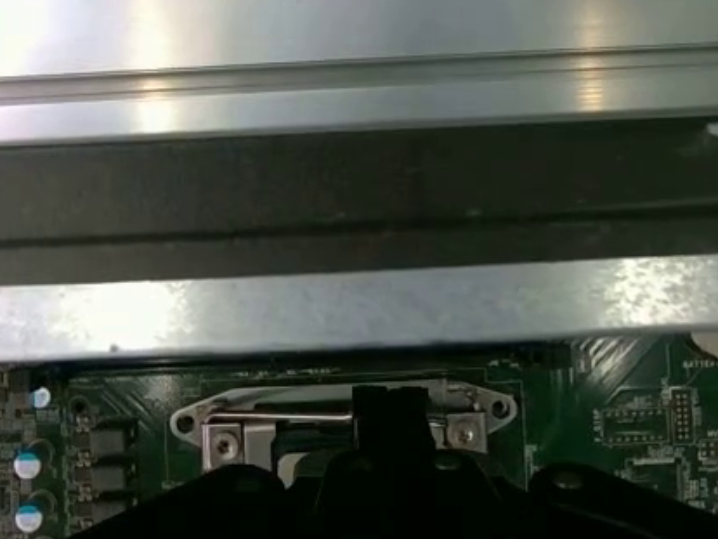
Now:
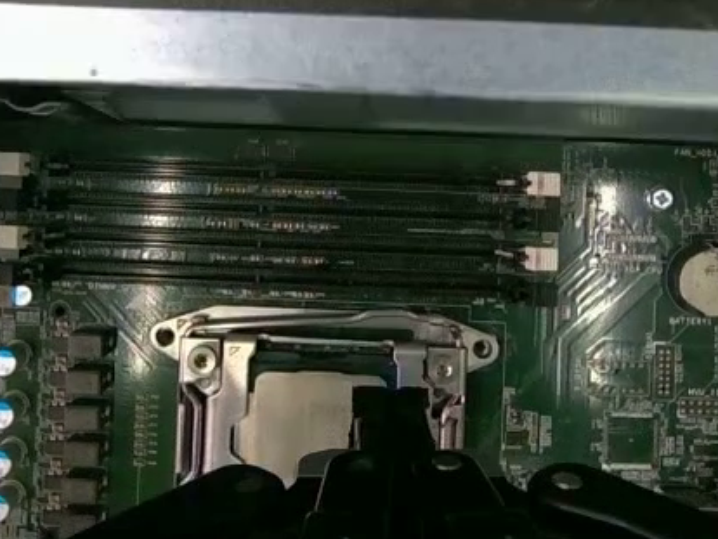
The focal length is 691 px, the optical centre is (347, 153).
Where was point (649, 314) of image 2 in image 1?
[663, 360]
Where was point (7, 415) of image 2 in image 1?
[36, 517]
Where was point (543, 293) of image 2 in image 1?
[557, 350]
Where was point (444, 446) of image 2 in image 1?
hidden
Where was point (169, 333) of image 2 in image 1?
[189, 420]
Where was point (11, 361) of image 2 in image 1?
[35, 463]
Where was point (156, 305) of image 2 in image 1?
[175, 393]
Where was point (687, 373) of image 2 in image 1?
[705, 415]
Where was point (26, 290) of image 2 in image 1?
[45, 391]
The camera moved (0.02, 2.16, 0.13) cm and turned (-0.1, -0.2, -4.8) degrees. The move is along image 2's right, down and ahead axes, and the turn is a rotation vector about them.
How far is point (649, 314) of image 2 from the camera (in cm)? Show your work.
In image 1: (663, 360)
Lens distortion: small
Without the rotation = (663, 360) rotated by (0.1, 0.2, 4.8) degrees = (647, 385)
Shift in y = 385 - 314 = 71 px
Pixels from centre = 385 - 153 = 232 px
Depth = (focal length × move down - pixels from centre × move ahead) / shift = (691 × 2.16 - 232 × 0.13) / 71 = (1492.56 - 30.16) / 71 = 1462.4 / 71 = 20.6 cm
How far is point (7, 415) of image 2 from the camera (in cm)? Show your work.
In image 1: (36, 517)
Lens distortion: small
Without the rotation = (36, 517) rotated by (0.1, 0.2, 4.8) degrees = (10, 488)
Shift in y = 488 - 415 = 73 px
Pixels from centre = 488 - 153 = 335 px
Depth = (focal length × move down - pixels from centre × move ahead) / shift = (691 × 2.16 - 335 × 0.13) / 73 = (1492.56 - 43.55) / 73 = 1449.01 / 73 = 19.8 cm
